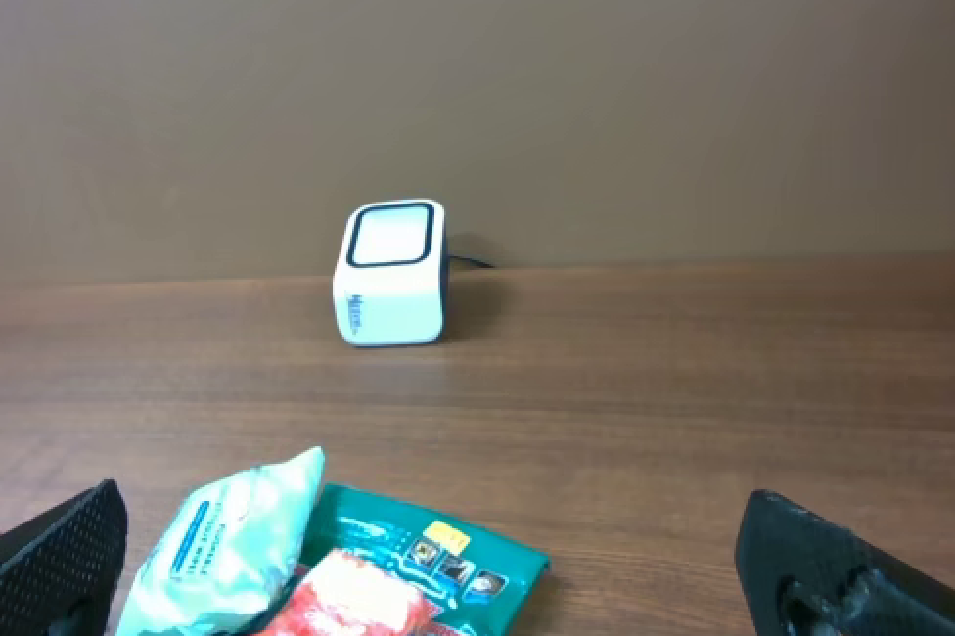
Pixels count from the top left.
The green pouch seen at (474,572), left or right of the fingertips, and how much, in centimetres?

1.8 cm right, approximately.

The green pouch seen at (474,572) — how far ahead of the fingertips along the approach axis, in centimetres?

The green pouch seen at (474,572): 13.9 cm.

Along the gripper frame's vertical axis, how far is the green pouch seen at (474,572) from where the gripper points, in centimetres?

The gripper should go 16.9 cm down.

